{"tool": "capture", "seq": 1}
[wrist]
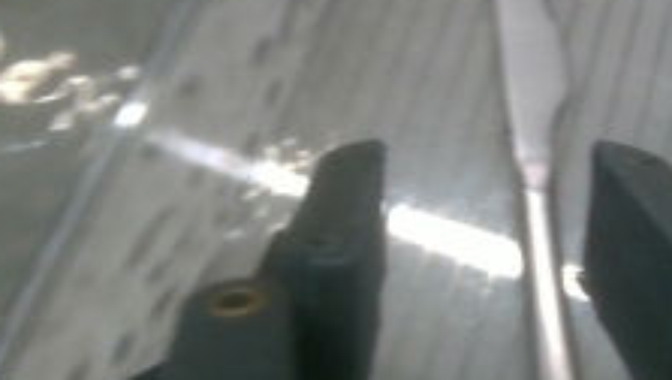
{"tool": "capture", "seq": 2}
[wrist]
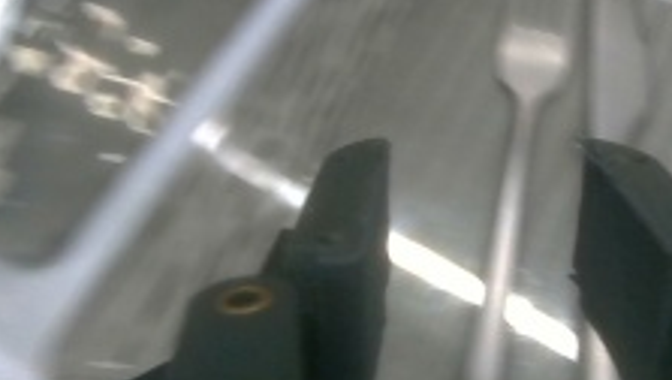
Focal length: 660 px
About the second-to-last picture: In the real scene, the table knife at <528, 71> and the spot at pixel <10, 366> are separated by 18.1 centimetres, point to point.
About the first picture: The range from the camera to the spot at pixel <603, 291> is 8.8 centimetres.
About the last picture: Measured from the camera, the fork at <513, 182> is 20.9 centimetres away.
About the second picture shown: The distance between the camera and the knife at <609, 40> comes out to 22.2 centimetres.
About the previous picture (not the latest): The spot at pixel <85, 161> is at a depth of 21.4 centimetres.
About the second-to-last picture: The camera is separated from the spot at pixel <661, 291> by 7.2 centimetres.
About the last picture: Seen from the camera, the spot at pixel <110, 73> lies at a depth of 18.6 centimetres.
